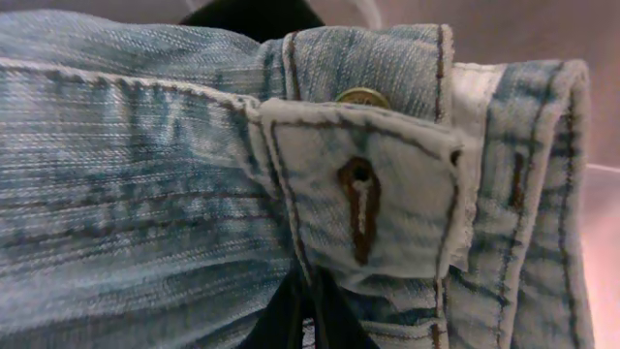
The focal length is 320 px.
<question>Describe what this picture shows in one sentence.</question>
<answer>A close-up of faded blue denim with stitched seams, a buttonhole and a partly hidden metal button, with dark gripper tips at the top and bottom edges.</answer>
<question>What's the distance from my viewpoint to the buttonhole located at (360, 203)? A rough figure will do. Don't use digits.</question>
<answer>Eight centimetres.</answer>
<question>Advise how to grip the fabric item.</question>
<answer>Pinch a fold or edge gently.</answer>
<question>Find the depth of the brass button located at (361, 95). A rough figure will do. Don't use digits.</question>
<answer>Eight centimetres.</answer>
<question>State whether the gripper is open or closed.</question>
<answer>Unclear; its tips are only partly visible.</answer>
